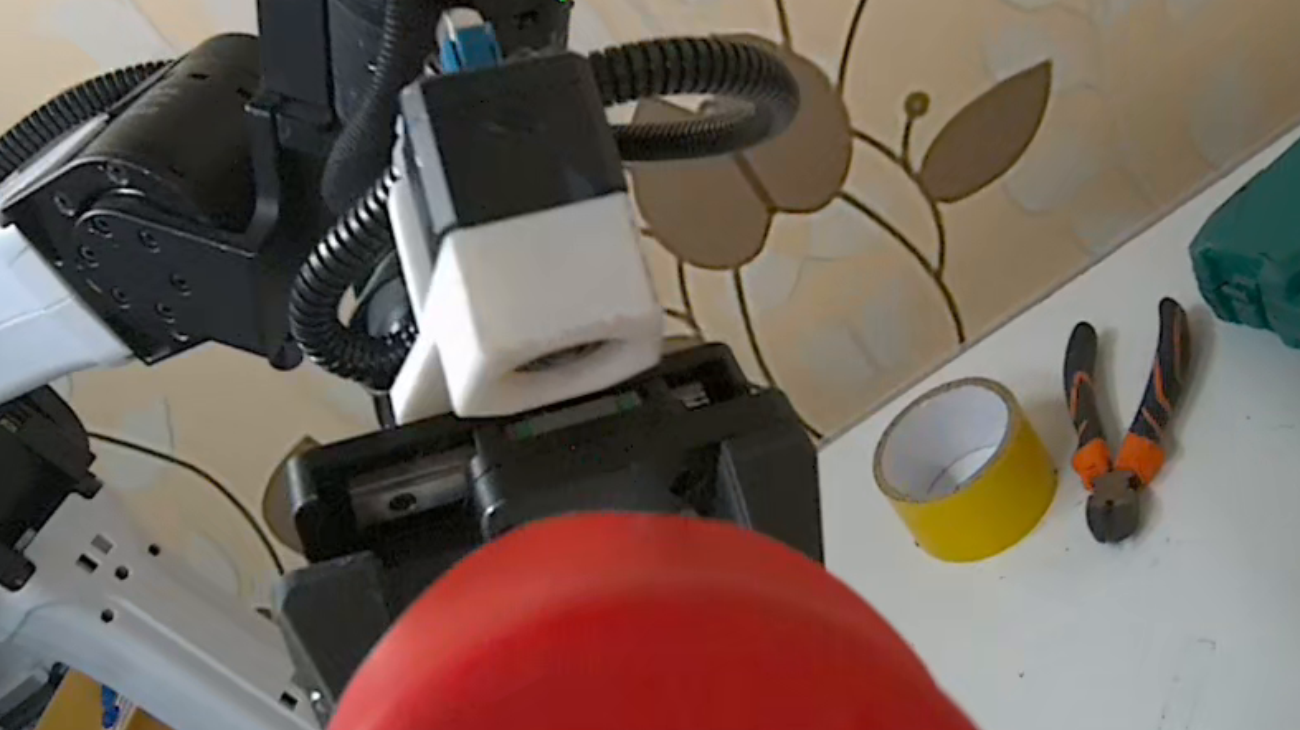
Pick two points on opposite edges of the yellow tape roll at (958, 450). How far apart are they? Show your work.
Actual span ≈ 10.0 cm
Edges: (916, 396), (1012, 543)
Span in the image = √((1012 − 916)² + (543 − 396)²) = 176 px
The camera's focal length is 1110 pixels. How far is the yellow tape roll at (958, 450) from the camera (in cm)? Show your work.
Distance from the camera = focal length × actual span ÷ span in the image = 1110 × 10.0 ÷ 176 = 63.1 cm
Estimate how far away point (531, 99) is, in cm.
18.1
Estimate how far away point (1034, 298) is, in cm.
80.6
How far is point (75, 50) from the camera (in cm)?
70.3
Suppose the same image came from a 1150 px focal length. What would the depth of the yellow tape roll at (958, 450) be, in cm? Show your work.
Distance from the camera = focal length × actual span ÷ span in the image = 1150 × 10.0 ÷ 176 = 65.3 cm
